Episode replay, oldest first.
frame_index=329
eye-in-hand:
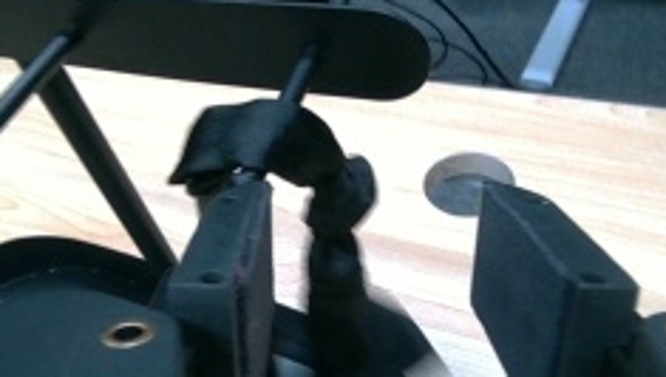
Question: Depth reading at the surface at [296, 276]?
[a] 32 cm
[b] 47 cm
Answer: a

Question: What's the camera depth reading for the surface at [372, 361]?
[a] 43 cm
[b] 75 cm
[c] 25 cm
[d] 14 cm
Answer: c

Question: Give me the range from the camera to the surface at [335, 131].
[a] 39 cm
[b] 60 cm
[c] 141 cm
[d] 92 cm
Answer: a

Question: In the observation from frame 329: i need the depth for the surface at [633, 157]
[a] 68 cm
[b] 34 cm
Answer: b

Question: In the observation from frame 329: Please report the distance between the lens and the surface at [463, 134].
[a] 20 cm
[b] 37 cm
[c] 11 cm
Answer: b

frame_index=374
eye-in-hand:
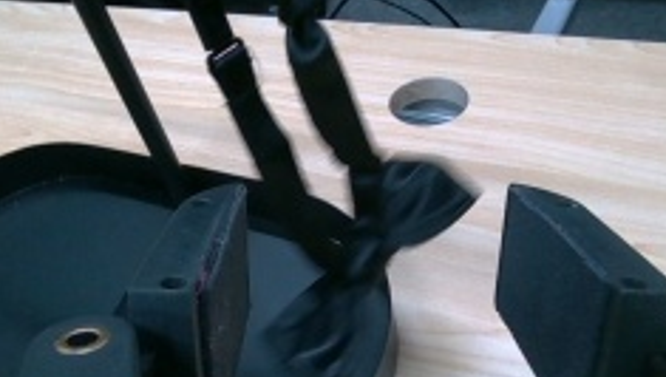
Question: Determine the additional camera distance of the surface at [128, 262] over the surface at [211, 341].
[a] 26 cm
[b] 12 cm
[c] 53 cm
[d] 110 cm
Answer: a

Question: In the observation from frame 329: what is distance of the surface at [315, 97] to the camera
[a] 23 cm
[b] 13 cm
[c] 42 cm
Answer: c

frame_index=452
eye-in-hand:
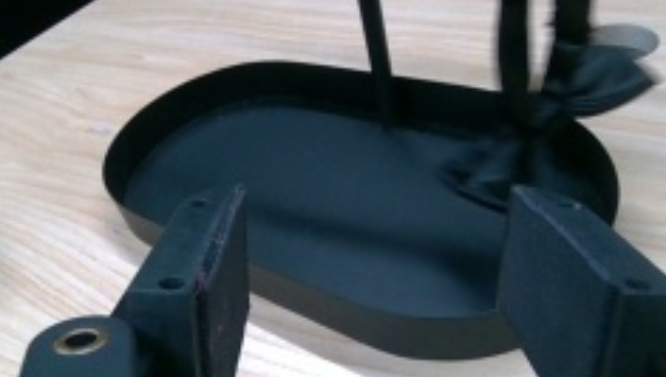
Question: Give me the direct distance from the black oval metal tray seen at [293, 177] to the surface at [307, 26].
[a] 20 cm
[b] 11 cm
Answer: a

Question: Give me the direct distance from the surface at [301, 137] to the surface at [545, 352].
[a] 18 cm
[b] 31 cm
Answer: b

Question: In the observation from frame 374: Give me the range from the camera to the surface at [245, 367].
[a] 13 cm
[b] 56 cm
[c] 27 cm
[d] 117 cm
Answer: c

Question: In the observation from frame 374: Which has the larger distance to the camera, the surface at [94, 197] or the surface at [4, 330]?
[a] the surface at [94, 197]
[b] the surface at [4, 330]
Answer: a

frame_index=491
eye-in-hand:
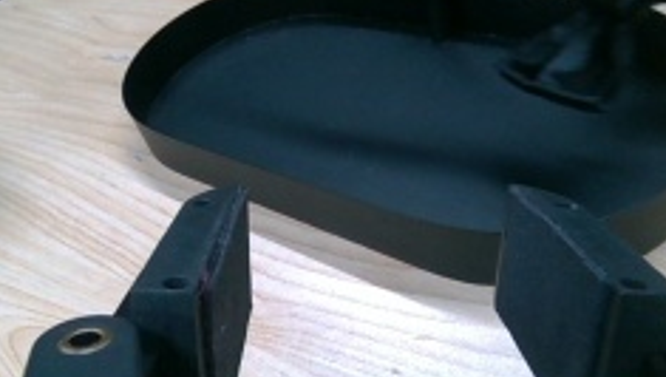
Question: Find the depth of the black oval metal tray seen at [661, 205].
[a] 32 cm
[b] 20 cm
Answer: b

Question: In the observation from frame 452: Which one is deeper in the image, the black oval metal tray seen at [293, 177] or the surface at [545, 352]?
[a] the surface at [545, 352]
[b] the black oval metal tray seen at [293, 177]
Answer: b

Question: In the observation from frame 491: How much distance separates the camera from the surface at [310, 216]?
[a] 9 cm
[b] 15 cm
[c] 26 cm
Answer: c

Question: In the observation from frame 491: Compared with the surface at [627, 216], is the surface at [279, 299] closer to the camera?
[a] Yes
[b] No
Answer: b

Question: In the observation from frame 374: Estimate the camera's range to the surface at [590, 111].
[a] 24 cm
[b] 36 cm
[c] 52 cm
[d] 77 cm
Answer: b

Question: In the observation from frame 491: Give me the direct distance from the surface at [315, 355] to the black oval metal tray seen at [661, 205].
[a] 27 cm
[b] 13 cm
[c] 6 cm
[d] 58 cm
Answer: b

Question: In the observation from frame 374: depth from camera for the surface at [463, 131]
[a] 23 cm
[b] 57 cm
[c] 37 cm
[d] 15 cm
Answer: c

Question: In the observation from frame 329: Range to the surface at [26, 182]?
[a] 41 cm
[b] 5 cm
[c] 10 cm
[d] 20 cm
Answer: a

